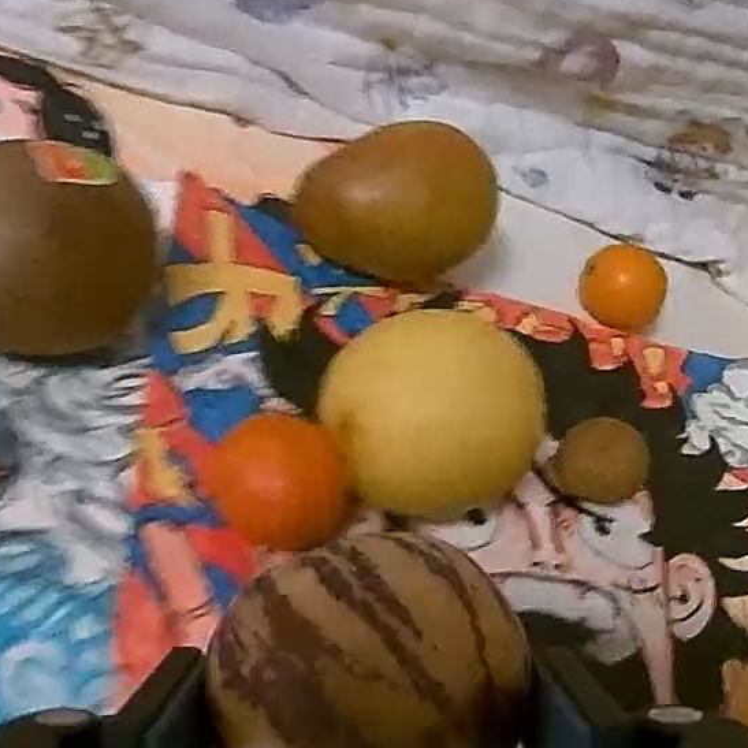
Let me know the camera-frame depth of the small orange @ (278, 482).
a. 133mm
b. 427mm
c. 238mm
c
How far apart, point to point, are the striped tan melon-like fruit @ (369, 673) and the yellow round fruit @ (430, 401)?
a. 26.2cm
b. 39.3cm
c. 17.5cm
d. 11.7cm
d
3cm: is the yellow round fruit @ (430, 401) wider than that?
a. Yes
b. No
a
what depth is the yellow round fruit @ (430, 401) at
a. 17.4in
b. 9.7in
b
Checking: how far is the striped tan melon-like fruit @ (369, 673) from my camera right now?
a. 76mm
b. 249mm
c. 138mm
c
